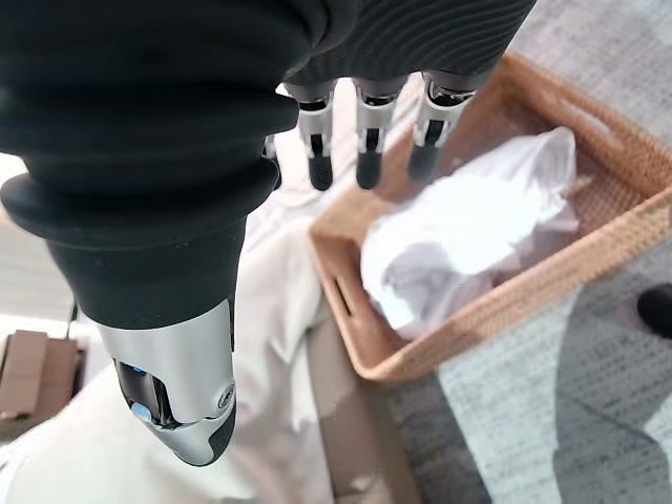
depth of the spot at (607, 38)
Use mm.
approx. 479 millimetres
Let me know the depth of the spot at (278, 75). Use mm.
approx. 61 millimetres
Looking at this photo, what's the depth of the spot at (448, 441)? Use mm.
approx. 486 millimetres
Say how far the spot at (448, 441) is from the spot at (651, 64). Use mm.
approx. 590 millimetres
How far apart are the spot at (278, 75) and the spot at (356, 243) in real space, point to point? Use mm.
approx. 511 millimetres
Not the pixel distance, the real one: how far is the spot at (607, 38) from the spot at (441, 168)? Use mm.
approx. 308 millimetres
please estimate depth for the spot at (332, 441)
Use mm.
approx. 406 millimetres
